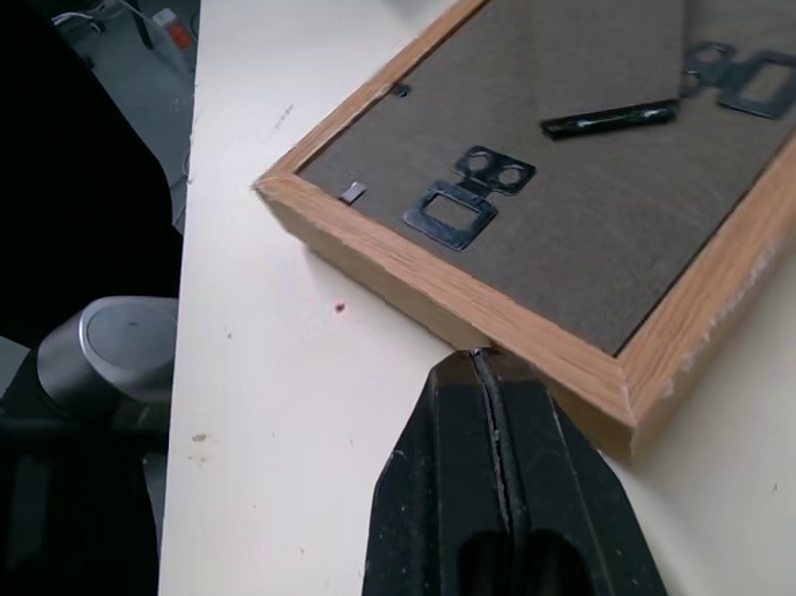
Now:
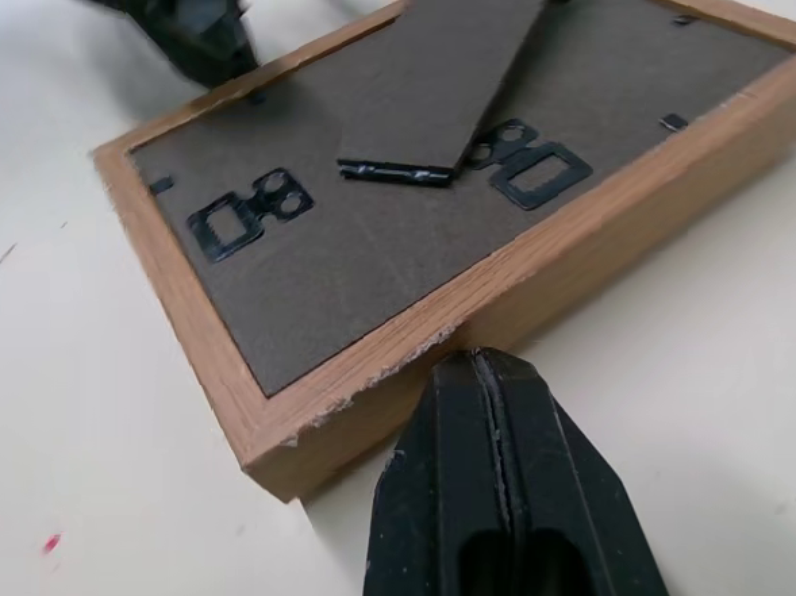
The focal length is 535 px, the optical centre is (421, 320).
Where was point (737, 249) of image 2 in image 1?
out of view
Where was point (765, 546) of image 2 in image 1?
out of view
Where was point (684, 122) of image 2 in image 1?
out of view
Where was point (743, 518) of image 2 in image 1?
out of view
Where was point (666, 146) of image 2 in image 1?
out of view
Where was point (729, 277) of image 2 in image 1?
out of view
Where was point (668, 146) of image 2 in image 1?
out of view
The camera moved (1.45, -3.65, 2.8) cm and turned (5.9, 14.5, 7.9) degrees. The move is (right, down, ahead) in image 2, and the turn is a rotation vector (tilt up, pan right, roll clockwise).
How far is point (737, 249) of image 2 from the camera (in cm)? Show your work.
In image 1: out of view, so can't triangulate
Depth by eye ≈ 13.2 cm
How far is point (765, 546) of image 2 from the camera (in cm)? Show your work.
In image 1: out of view, so can't triangulate
Depth by eye ≈ 9.7 cm
